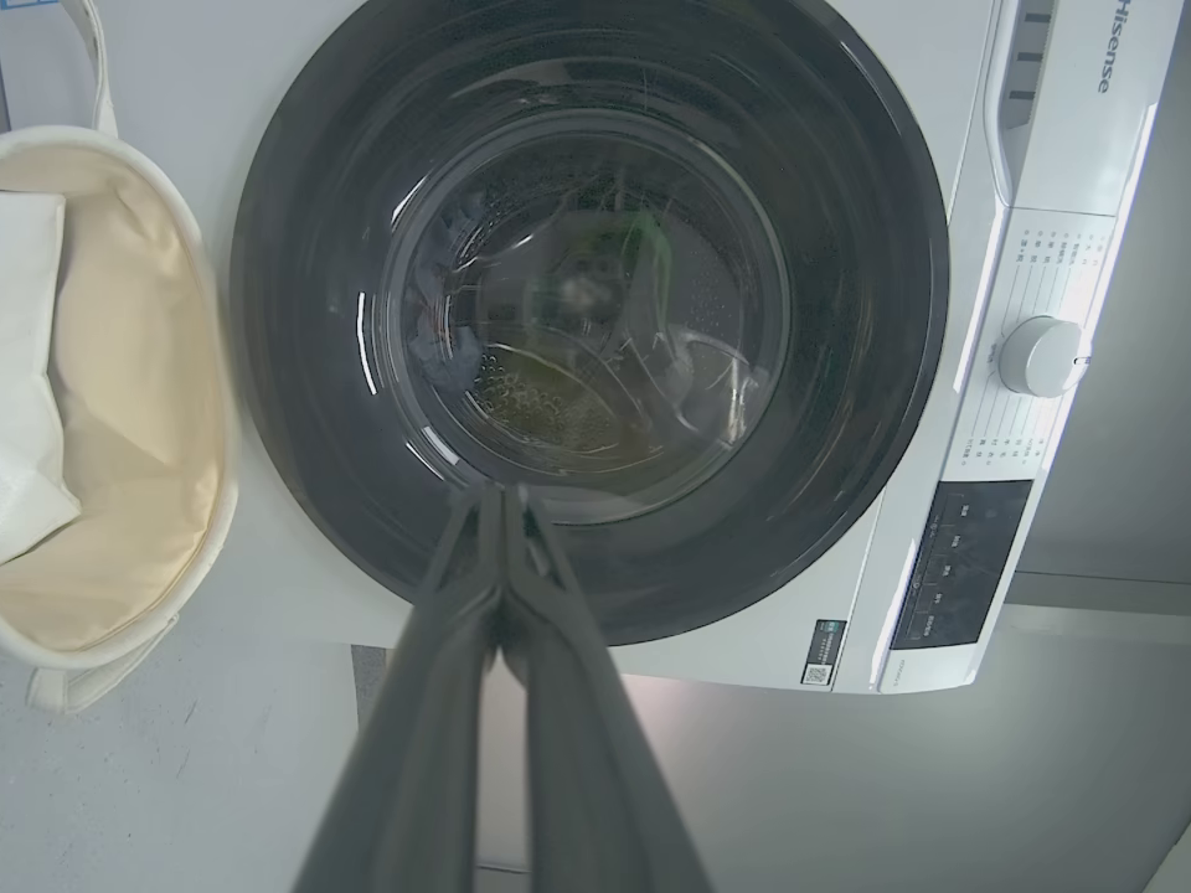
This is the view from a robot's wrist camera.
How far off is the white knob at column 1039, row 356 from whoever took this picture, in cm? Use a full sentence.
Measured from the camera, the white knob at column 1039, row 356 is 43.6 cm away.
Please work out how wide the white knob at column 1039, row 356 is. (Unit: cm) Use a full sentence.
The real width of the white knob at column 1039, row 356 is roughly 5.5 cm.
